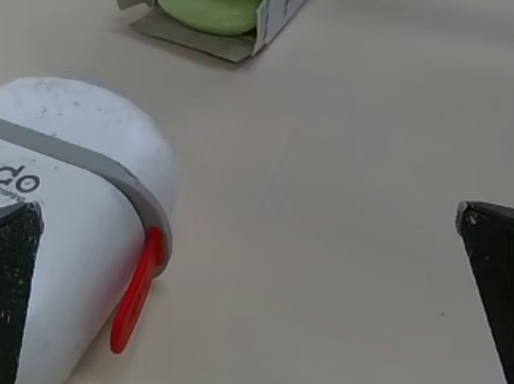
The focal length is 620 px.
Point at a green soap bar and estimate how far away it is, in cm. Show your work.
Position in the image: (214, 8)
Edge pixels: (159, 2), (257, 9)
Span in the image = √((257 - 159)² + (9 - 2)²) = 98 px
True span ≈ 4.2 cm
Depth = focal length · true span / span in the image = 620 · 4.2 / 98 = 26.6 cm
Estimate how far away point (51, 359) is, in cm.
13.0
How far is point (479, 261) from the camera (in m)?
0.097
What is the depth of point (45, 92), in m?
0.174
